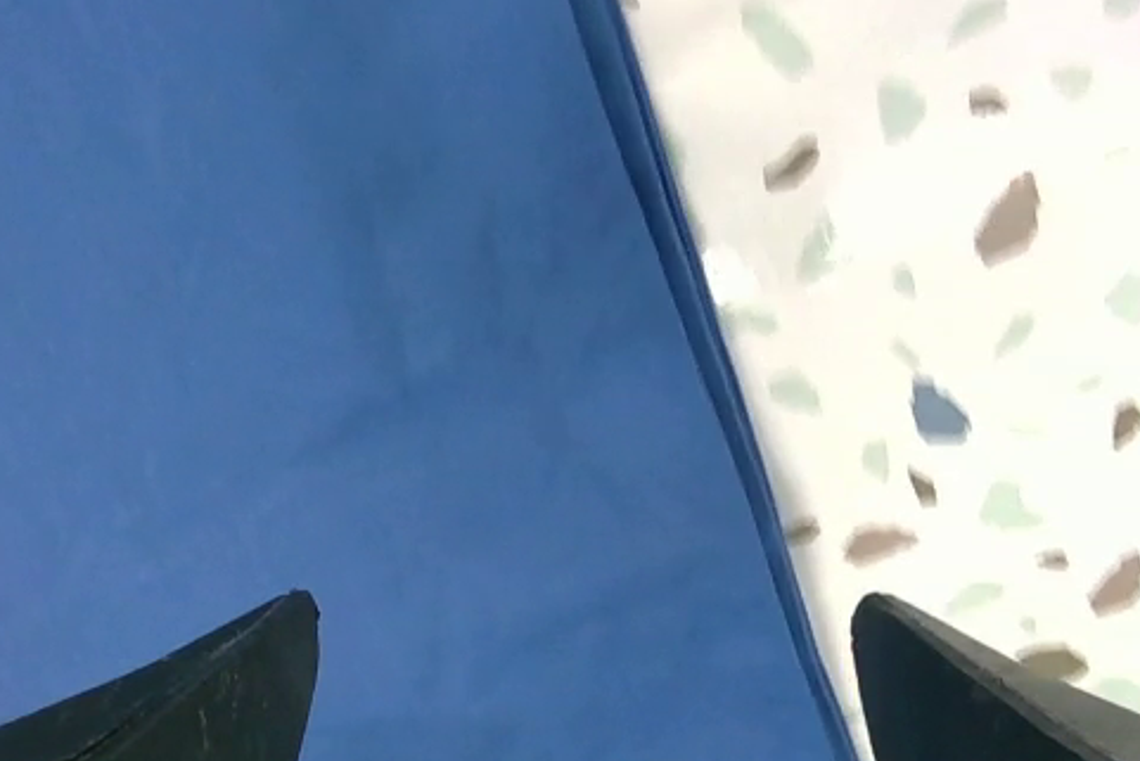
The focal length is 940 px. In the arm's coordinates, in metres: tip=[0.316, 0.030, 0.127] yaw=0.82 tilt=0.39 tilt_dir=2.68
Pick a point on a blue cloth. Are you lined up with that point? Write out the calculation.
Blue cloth: at (254, 257)
Going straight down, the gripper lands at: (637, 368)
Gap right in the picture ≈ -0.101 m
Gap up in the picture ≈ 0.026 m
Picture right, in the arm's axes = (cos(yaw), sin(yaw)) = (cos(0.82), sin(0.82)) = (0.682, 0.731)
Picture up, in the arm's axes = (-sin(yaw), cos(yaw)) = (-0.731, 0.682)
Move = gap right × picture right + gap up × picture up = -0.101 × (0.682, 0.731) + 0.026 × (-0.731, 0.682) = (-0.088, -0.056) m
Goal = tip + move = (0.316, 0.030) + (-0.088, -0.056) = (0.228, -0.026) m
Length of the move = √((-0.088)² + (-0.056)²) = 0.104 m
Lined up (within 0.02 m)? 0.104 ≥ 0.02, so no
